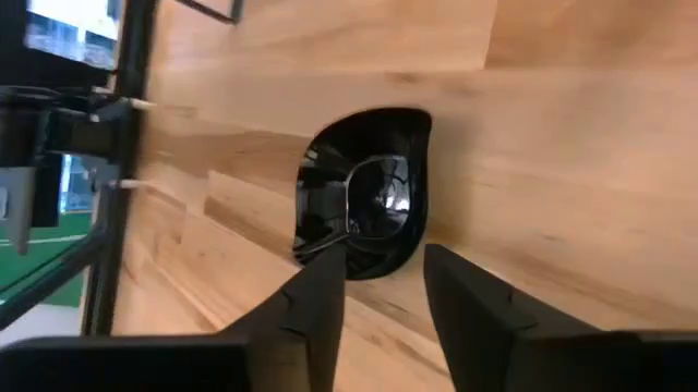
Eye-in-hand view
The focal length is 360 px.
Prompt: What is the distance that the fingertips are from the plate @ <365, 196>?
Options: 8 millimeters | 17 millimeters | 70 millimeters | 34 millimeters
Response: 70 millimeters

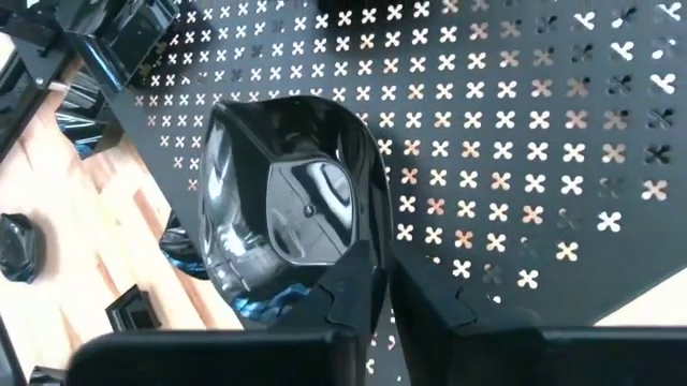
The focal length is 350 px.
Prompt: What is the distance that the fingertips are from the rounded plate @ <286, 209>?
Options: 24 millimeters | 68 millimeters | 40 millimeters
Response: 68 millimeters

